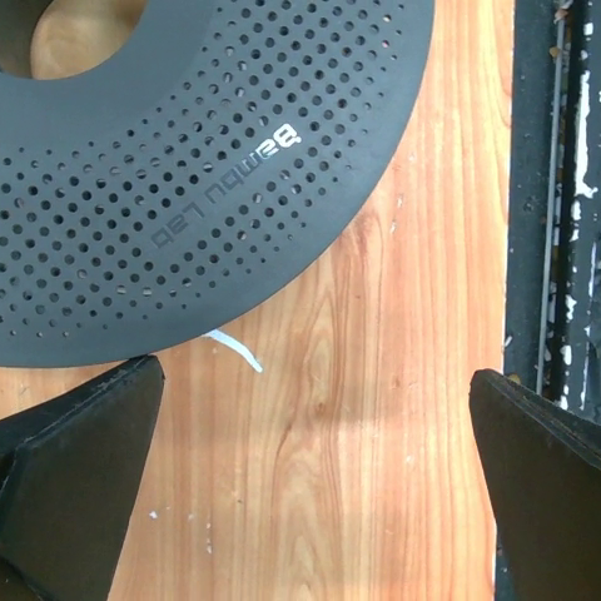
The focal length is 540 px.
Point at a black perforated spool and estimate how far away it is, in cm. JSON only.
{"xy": [28, 222], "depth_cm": 13.3}
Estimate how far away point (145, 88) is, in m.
0.133
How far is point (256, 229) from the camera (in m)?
0.138
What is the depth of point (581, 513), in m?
0.085
